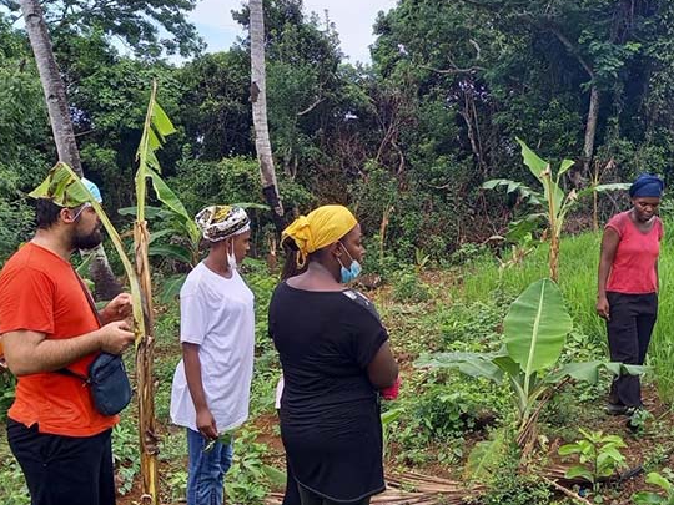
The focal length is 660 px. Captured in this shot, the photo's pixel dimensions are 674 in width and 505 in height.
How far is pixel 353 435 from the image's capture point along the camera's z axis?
2218mm

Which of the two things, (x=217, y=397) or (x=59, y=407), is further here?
(x=217, y=397)

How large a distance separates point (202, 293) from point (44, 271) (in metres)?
0.71

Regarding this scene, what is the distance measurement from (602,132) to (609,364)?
10.5m

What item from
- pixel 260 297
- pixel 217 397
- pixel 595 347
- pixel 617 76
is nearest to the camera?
pixel 217 397

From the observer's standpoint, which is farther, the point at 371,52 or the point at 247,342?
the point at 371,52

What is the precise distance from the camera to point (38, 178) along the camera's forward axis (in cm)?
948

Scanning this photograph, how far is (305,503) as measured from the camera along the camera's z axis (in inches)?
93.8

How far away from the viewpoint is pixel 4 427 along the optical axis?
552 centimetres

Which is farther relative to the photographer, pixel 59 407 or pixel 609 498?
pixel 609 498

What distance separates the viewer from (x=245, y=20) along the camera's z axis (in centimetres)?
1388

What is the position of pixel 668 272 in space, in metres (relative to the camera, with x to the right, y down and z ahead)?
(3.20, 0.19, 6.17)

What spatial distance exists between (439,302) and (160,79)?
7793mm

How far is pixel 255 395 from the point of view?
5424 mm

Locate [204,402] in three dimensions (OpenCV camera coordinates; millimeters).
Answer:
(-550, 625, 2787)

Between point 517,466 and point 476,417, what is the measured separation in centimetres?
109

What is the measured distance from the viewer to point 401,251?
1155 cm

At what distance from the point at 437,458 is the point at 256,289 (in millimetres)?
4805

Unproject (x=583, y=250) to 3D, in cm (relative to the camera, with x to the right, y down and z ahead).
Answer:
(321, -3, 839)

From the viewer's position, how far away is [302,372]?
7.31ft

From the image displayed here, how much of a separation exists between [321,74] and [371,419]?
39.3 feet

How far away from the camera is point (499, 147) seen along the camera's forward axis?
13.8 meters

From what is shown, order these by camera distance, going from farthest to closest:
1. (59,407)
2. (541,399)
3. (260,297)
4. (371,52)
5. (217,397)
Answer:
(371,52)
(260,297)
(541,399)
(217,397)
(59,407)
